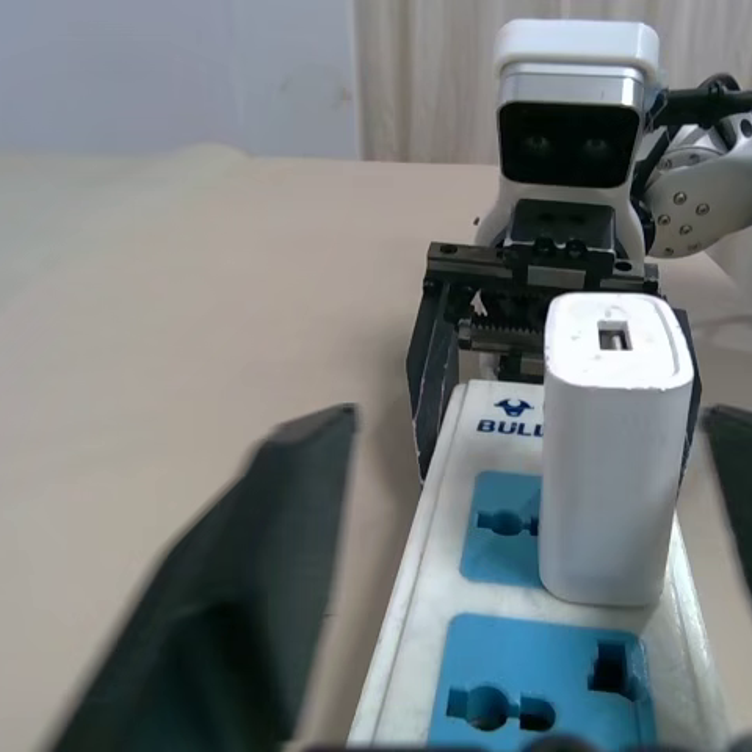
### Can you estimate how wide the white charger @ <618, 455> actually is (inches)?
Just about 0.9 in.

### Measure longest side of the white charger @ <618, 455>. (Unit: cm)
It measures roughly 6.0 cm.

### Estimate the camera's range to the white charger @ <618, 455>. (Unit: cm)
About 10.1 cm.

